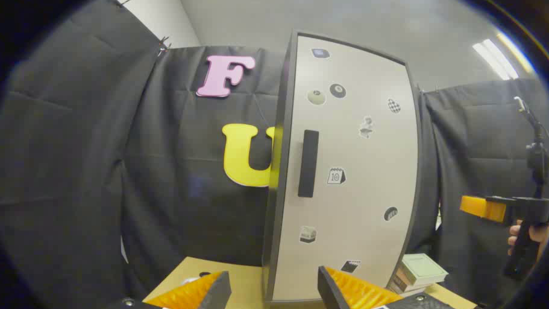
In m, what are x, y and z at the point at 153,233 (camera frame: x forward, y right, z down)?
(0.746, -0.612, 0.426)

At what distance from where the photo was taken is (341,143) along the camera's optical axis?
1.363 feet

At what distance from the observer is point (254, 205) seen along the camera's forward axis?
2.756 feet

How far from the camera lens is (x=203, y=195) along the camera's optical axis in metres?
0.829

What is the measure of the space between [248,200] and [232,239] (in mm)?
235

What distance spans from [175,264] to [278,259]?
736 mm

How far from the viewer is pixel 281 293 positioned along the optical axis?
0.373 meters

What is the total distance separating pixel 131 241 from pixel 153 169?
0.462 m

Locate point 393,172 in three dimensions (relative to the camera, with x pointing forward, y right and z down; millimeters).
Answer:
(419, 300, 43)

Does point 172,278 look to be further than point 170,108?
No

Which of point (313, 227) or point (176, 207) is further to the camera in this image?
point (176, 207)

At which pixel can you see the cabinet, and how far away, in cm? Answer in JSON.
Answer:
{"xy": [348, 166], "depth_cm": 41.0}

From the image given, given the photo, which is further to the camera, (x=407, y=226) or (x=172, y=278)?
(x=172, y=278)

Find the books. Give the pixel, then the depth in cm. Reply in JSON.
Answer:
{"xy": [417, 272], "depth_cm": 45.4}

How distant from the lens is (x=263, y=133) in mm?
909

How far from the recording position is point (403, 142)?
1.425ft

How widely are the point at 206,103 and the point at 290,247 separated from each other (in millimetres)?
850

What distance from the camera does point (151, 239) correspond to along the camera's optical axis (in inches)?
28.99

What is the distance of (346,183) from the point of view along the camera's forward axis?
40.5 cm
